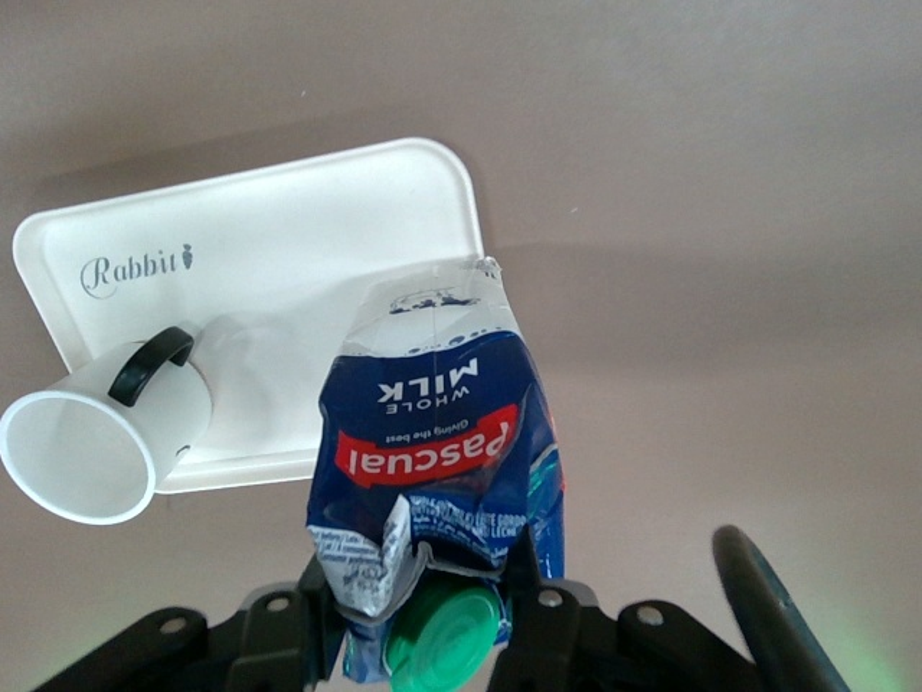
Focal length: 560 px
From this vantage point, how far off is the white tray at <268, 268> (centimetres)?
36.6 centimetres.

